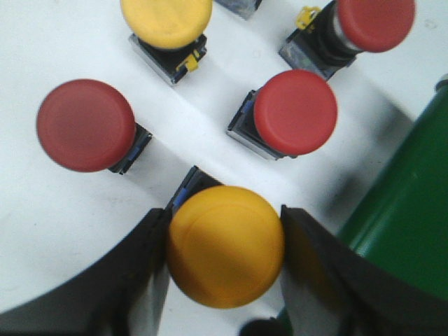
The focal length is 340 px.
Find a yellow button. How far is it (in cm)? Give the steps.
Position in the image: (224, 241)
Endpoints: (198, 303), (245, 188)
Size in the image = sqrt((245 - 198)^2 + (303 - 188)^2) = 124 px
Real size: about 3.9 cm
Depth = focal length * real size / size in the image = 340 * 3.9 / 124 = 10.7 cm
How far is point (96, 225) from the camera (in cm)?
21.1
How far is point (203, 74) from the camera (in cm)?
22.2
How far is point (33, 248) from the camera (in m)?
0.205
